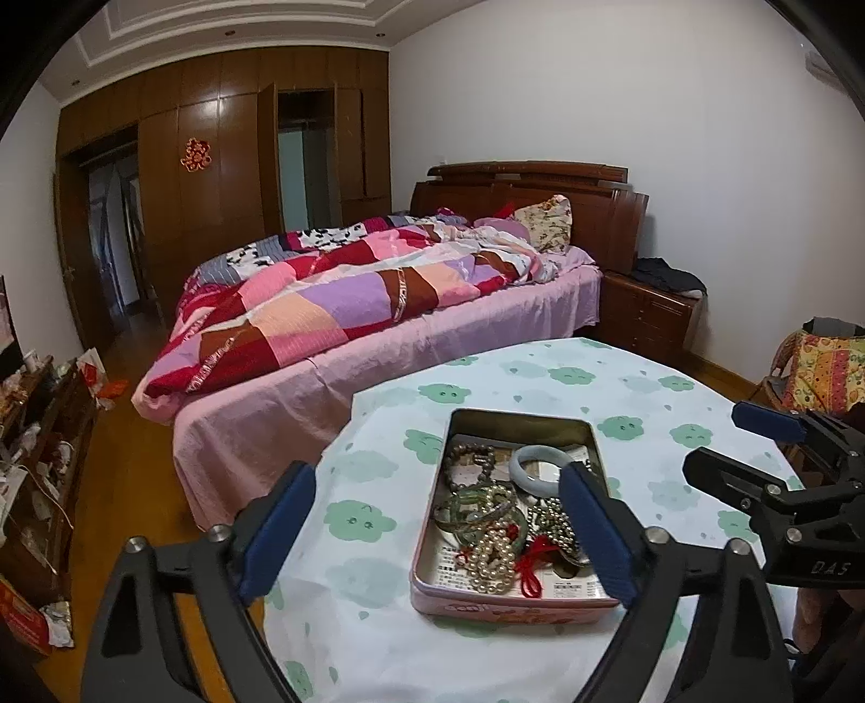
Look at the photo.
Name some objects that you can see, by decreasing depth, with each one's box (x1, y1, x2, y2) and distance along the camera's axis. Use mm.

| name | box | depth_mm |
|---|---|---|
| red wall decoration | [181, 137, 212, 173] | 1863 |
| floral pillow | [513, 195, 573, 253] | 1650 |
| wooden bed | [411, 161, 649, 275] | 1488 |
| brown wooden nightstand | [577, 271, 702, 368] | 1404 |
| colorful patchwork quilt | [141, 221, 557, 401] | 848 |
| pale jade bangle | [509, 445, 575, 498] | 270 |
| red tassel | [514, 535, 558, 599] | 206 |

